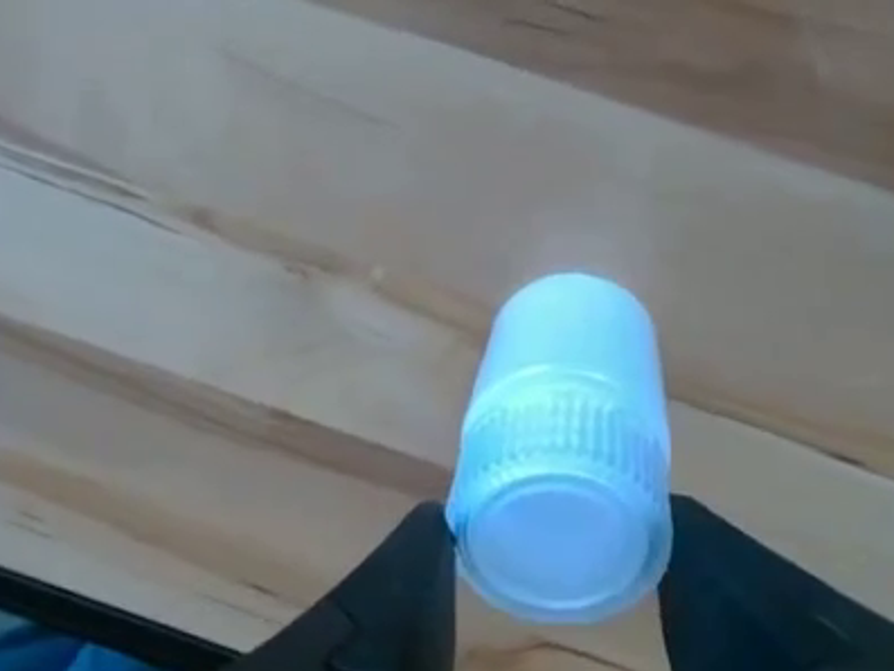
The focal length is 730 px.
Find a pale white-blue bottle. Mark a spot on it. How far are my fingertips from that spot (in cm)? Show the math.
Where the fingertips would meet: pixel (557, 530), depth ≈ 10.9 cm
Pale white-blue bottle: pixel (566, 428), depth ≈ 9.7 cm
Forward = object depth - fingertip depth = 9.7 - 10.9 = -1.2 cm
Right of the fingertips ≈ 0.0 cm
Down from the fingertips ≈ -1.6 cm
Straight-line distance = sqrt(forward^2 + right^2 + down^2) = sqrt((-1.2)^2 + 0.0^2 + (-1.6)^2) = 2.0 cm
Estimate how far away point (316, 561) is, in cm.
20.2
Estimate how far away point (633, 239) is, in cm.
13.9
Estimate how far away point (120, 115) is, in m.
0.146
